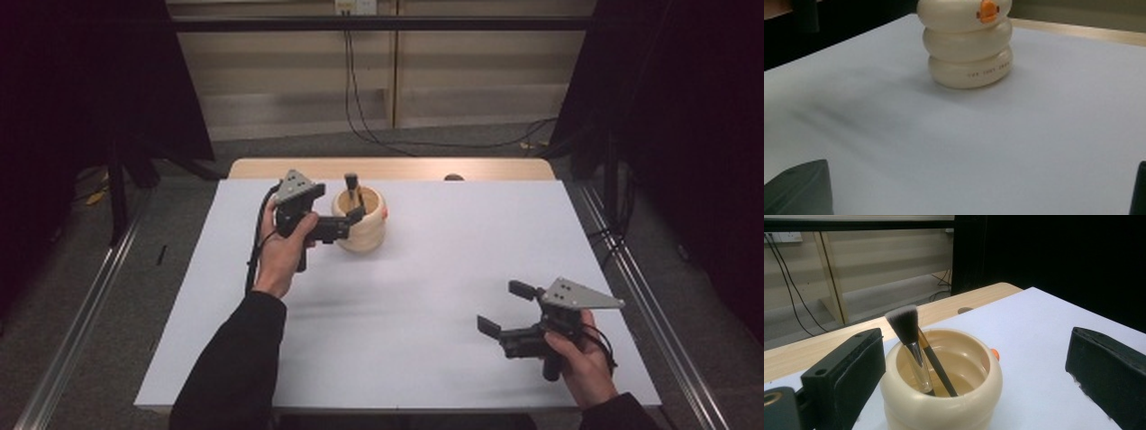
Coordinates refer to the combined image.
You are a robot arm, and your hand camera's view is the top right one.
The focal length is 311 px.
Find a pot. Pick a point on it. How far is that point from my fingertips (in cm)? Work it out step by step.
Where the fingertips would meet: at (976, 168), depth: about 11.2 cm
Pot: at (968, 44), depth: about 31.8 cm
Forward = object depth - fingertip depth = 31.8 - 11.2 = 20.6 cm
Right of the fingertips: about 0.8 cm
Down from the fingertips: about -11.5 cm
Total distance = sqrt(forward^2 + right^2 + down^2) = sqrt(20.6^2 + 0.8^2 + (-11.5)^2) = 23.6 cm
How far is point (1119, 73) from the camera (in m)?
0.335
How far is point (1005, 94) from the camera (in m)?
0.334
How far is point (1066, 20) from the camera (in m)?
1.497
